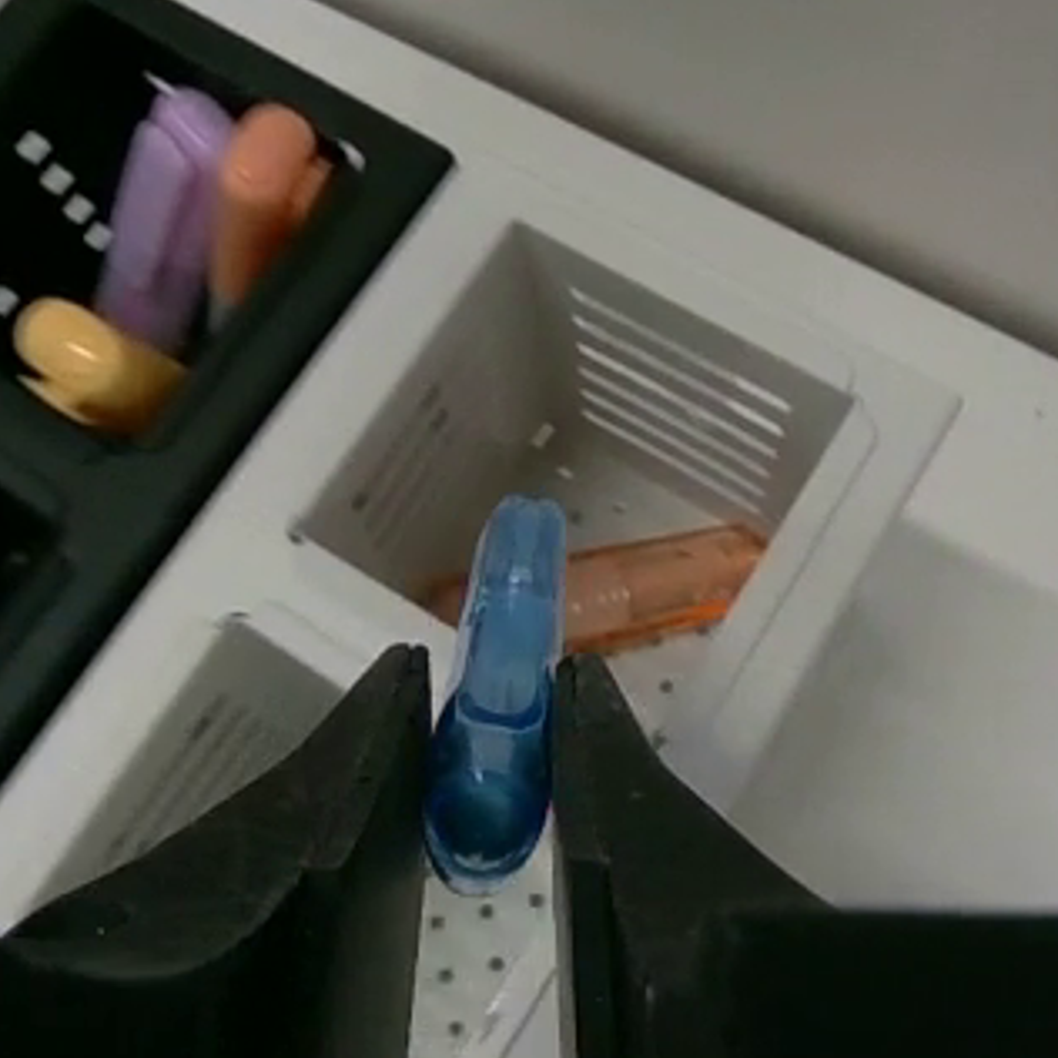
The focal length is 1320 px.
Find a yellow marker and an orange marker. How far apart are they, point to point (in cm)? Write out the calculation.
Yellow marker: pixel (95, 359), depth ≈ 24.0 cm
Orange marker: pixel (262, 202), depth ≈ 25.2 cm
Offset in the image plane ≈ 4.2 cm
Depth offset = 25.2 - 24.0 = 1.2 cm
Total distance = sqrt(offset in the image plane^2 + depth offset^2) = sqrt(4.2^2 + 1.2^2) = 4.4 cm
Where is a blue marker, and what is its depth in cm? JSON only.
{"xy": [503, 688], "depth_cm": 13.7}
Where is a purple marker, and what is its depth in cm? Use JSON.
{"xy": [172, 219], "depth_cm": 27.6}
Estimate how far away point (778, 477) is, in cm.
28.7
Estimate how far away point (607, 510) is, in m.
0.346
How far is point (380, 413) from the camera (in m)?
0.245
